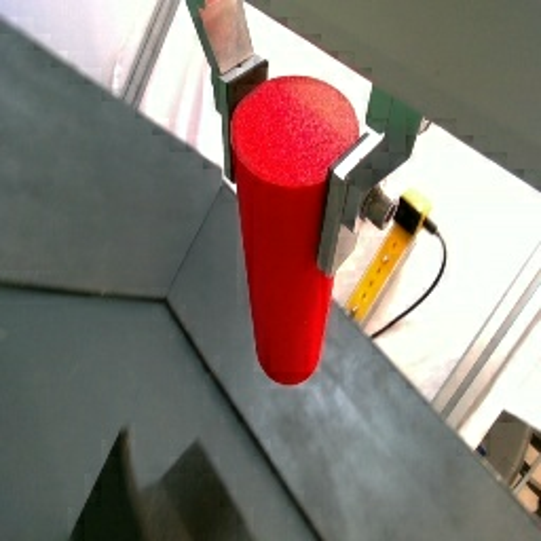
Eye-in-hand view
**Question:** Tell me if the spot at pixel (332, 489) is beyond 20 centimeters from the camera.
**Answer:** Yes

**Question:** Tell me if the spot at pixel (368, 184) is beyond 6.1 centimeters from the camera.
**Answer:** Yes

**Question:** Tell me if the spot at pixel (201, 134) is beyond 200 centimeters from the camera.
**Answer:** No

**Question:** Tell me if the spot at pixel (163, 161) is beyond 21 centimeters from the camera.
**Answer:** Yes

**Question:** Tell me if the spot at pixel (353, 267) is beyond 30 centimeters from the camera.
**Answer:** Yes

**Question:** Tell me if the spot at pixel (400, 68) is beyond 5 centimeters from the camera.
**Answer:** Yes

